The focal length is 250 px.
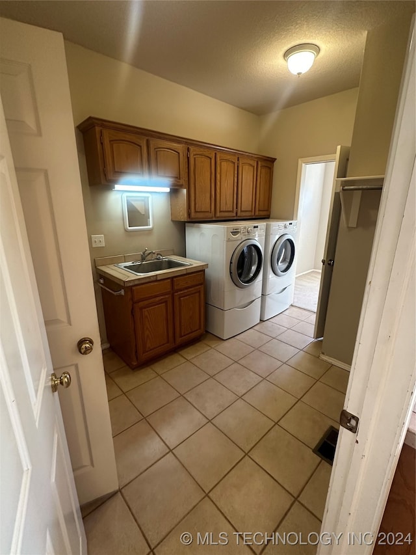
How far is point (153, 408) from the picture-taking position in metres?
1.87

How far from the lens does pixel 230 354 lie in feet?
8.35

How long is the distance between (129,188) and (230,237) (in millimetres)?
1082

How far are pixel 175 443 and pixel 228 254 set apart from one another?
1657 mm

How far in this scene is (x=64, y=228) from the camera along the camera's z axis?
0.92 meters

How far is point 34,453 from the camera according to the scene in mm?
522

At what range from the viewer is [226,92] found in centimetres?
280

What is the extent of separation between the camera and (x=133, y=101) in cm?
238

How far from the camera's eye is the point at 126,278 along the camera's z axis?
203 cm

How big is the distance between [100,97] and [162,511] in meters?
3.02

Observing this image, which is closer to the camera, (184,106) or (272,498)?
(272,498)

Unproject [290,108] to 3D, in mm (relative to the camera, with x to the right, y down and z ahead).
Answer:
(1069, -2171, 3174)

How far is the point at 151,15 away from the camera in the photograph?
5.40 ft

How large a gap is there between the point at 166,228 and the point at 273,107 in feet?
7.10

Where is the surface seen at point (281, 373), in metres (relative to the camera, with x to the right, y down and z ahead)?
(0.68, 0.88, 2.25)

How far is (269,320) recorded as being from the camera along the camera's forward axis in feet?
10.8

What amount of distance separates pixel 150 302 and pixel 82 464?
4.02 ft

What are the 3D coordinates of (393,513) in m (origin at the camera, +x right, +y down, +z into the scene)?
(0.76, 0.96, 1.01)

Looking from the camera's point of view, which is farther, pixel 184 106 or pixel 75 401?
pixel 184 106

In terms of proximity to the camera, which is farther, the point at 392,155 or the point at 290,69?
the point at 290,69

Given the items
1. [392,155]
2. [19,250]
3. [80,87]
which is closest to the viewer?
[392,155]

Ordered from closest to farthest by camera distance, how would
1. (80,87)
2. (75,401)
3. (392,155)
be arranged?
1. (392,155)
2. (75,401)
3. (80,87)

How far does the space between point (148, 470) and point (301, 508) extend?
847 mm
